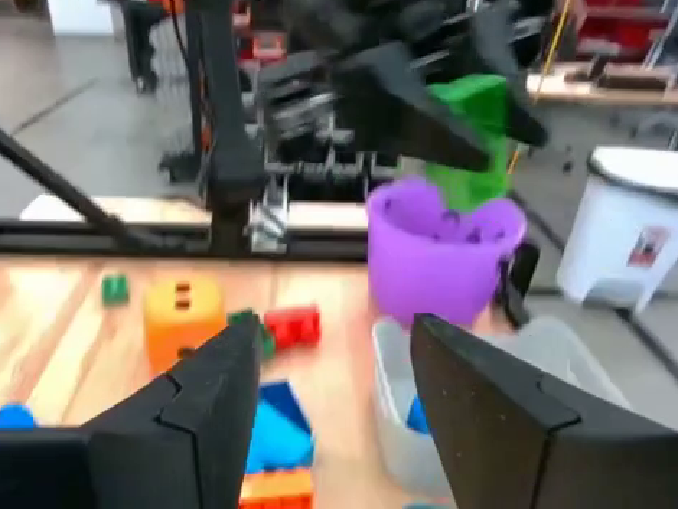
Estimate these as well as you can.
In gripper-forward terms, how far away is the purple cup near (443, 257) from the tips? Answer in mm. Something like 354 millimeters.
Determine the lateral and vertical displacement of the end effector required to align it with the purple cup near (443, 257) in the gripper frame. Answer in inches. To center the purple cup near (443, 257) on the tool axis, the gripper moves 5.8 inches to the right and 4.7 inches down.
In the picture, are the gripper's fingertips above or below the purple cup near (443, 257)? In the picture, the gripper's fingertips are below the purple cup near (443, 257).
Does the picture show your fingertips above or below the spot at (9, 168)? The fingertips appear below the spot at (9, 168) in the picture.
